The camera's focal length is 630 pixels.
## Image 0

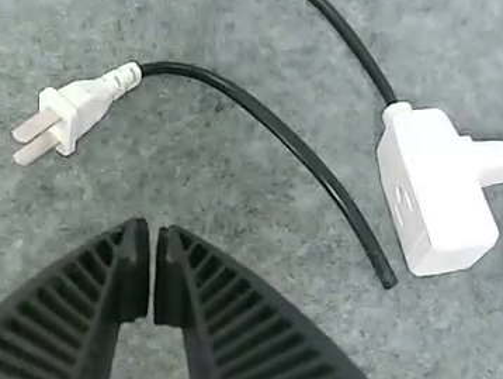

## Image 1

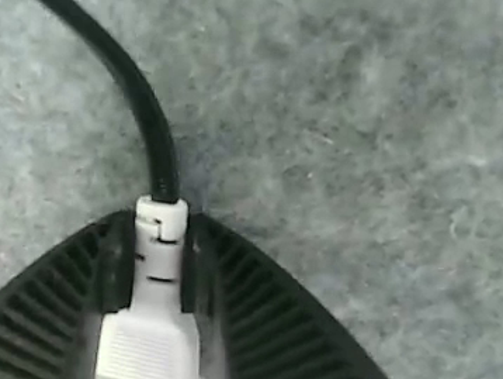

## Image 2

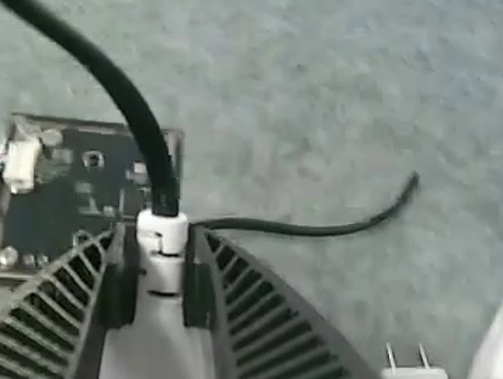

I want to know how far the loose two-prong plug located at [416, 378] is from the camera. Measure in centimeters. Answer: Roughly 25 centimetres.
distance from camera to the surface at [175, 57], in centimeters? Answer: Roughly 35 centimetres.
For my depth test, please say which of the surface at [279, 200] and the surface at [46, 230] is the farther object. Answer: The surface at [279, 200].
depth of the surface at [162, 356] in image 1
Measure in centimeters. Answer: Roughly 12 centimetres.
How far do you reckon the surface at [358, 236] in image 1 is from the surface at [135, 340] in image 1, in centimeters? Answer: Roughly 5 centimetres.
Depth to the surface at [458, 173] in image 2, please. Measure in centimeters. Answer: Roughly 31 centimetres.
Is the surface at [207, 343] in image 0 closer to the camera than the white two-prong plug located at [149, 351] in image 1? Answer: Yes.
